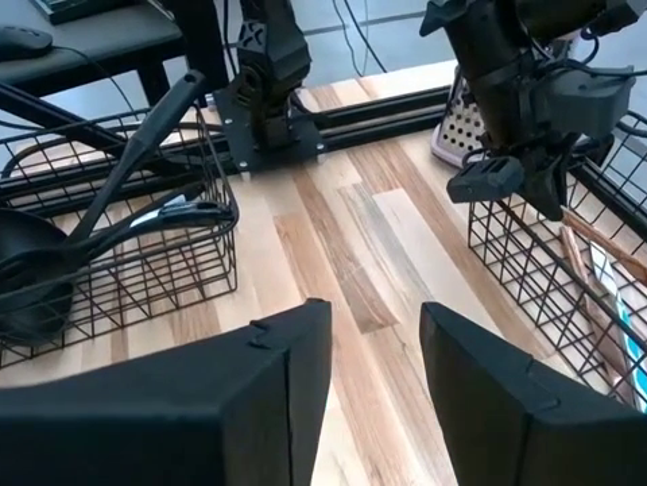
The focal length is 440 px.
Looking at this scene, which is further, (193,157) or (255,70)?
(193,157)

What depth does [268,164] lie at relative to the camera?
1.956 ft

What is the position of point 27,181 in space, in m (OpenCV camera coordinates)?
(-0.388, -0.081, 0.584)

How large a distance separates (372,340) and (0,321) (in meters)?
0.351

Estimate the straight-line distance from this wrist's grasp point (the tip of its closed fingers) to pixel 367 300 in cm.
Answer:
35.8

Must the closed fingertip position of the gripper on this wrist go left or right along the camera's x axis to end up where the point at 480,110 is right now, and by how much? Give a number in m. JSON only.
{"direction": "right", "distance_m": 0.121}

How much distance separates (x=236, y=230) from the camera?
0.541 metres

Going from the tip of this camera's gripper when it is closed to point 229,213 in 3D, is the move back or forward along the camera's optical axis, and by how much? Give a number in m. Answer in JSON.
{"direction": "forward", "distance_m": 0.271}

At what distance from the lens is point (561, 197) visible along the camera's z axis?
397 mm

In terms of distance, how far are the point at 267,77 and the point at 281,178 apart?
0.461 ft

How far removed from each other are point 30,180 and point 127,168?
21.6cm

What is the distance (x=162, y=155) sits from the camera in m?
0.563

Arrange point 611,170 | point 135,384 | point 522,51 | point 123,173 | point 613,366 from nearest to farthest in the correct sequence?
point 135,384 → point 522,51 → point 613,366 → point 123,173 → point 611,170

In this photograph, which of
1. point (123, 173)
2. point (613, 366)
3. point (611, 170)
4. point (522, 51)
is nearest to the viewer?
point (522, 51)

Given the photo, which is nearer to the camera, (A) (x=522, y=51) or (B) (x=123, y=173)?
(A) (x=522, y=51)

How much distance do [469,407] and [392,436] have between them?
1.072 ft

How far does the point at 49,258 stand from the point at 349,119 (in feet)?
1.446

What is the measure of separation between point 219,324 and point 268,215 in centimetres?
16.4

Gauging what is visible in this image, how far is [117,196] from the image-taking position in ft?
1.890

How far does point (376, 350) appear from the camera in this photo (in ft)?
1.391

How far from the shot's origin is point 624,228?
1.683 feet

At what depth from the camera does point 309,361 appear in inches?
3.18

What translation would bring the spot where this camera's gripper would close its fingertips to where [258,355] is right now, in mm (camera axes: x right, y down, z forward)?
(-24, -3, -45)

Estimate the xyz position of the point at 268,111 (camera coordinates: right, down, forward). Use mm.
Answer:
(-69, -168, 563)

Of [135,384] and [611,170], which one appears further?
[611,170]

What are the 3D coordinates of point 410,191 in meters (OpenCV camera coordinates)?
(0.116, -0.069, 0.577)

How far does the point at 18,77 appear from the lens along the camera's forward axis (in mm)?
702
